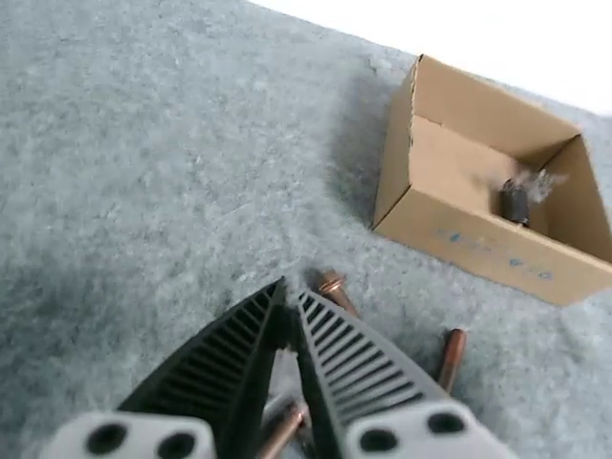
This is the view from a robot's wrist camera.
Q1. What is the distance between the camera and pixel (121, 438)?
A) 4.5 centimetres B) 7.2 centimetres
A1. B)

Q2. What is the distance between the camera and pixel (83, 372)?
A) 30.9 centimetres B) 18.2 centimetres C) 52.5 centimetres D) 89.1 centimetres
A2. B)

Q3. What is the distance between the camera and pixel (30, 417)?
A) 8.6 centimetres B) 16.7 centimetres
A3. B)

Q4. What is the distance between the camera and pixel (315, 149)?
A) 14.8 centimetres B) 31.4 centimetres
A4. B)

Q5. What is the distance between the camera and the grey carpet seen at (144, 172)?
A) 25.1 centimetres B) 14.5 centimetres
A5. A)

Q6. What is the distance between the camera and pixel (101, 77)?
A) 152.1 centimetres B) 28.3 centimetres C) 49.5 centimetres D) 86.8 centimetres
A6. B)

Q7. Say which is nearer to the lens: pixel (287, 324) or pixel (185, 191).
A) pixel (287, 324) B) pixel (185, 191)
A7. A)

